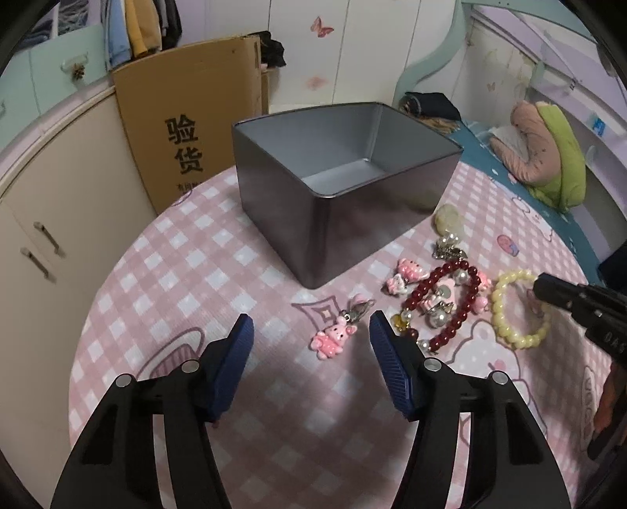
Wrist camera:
### How far away from the viewer does the spot at pixel (138, 95) sit, in meters? Round it. Leave out the unit.
0.46

### Depth reading at the spot at pixel (377, 383), in meters? Round it. Leave out the unit.
0.11

### The spot at pixel (346, 83) is how far from the camera, in meters? Round it. Leave out the unit.
1.12

